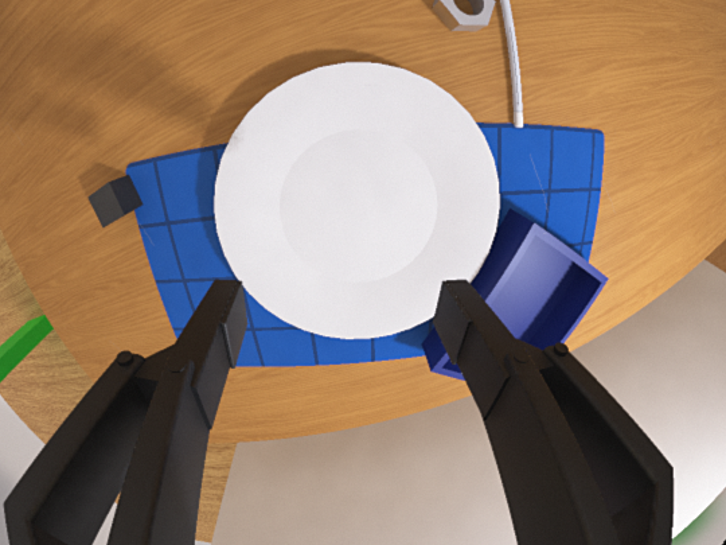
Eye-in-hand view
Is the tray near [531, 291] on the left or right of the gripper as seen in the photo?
Confirmed: right.

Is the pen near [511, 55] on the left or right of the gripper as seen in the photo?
Confirmed: right.

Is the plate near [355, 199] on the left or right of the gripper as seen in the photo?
Confirmed: right.

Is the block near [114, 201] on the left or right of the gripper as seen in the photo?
Confirmed: left.

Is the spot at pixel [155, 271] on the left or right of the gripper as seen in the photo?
Confirmed: left.

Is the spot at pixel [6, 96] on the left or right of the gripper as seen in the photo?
Confirmed: left.

